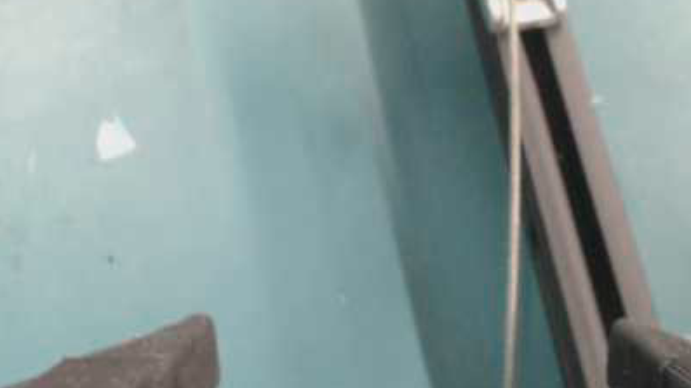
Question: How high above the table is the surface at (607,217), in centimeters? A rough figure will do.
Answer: 4

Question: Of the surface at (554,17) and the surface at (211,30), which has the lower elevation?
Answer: surface at (211,30)

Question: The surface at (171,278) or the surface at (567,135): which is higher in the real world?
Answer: surface at (567,135)

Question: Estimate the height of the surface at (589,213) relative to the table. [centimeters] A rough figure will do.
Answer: 3

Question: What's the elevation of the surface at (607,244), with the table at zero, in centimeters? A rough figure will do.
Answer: 4

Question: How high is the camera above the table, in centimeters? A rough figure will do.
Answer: 26

